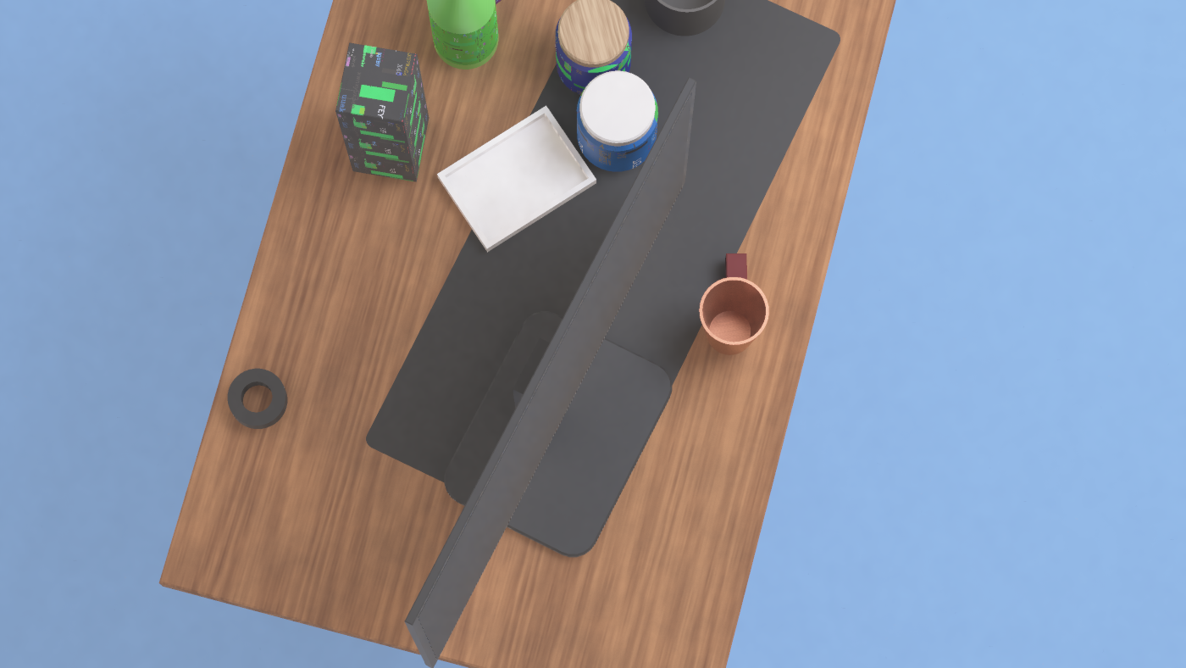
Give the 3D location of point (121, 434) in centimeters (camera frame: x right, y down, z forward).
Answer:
(-60.5, 12.9, 380.8)

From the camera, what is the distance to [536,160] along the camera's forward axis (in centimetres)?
310.3

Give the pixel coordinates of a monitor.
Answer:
[560,410]

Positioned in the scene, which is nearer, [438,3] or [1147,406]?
[438,3]

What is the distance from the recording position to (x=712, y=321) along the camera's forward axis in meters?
3.06

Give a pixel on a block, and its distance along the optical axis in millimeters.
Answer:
(736,265), 3050 millimeters

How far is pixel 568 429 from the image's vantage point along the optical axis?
119.40 inches

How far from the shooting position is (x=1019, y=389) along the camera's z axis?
3.82m

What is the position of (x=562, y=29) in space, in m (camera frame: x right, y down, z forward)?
(-0.031, -0.310, 3.021)

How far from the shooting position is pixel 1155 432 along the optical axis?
3.81 m

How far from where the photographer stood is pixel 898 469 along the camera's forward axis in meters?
3.80

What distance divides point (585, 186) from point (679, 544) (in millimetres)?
386

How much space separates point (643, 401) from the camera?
303.9 centimetres

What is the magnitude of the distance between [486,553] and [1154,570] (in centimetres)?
121.5

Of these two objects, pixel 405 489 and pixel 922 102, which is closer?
pixel 405 489

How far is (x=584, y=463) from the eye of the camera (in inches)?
119.09

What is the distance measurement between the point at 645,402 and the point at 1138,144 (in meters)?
1.13

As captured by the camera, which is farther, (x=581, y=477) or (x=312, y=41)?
(x=312, y=41)

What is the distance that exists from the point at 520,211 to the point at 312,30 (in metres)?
0.93
